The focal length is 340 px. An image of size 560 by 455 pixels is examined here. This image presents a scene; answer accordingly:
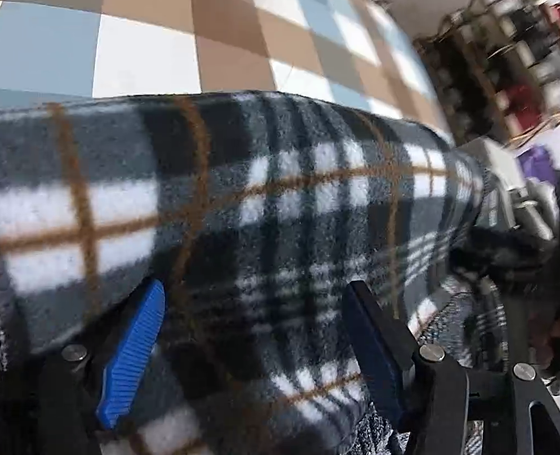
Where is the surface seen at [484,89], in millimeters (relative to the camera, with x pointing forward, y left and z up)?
(1081, -810, 515)

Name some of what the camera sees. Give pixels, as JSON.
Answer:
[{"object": "plaid fleece blanket", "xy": [229, 211]}]

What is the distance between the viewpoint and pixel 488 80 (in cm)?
106.5

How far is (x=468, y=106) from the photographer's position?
45.79 inches

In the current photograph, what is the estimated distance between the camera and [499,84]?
103.5 cm

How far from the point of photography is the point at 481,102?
1.12 m

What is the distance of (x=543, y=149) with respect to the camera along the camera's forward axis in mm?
973

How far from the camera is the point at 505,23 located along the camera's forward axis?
0.90 meters

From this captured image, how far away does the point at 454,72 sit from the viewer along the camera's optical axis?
1185 millimetres

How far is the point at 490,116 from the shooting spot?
43.20 inches

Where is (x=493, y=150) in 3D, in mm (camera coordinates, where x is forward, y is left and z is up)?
(479, -357, 119)
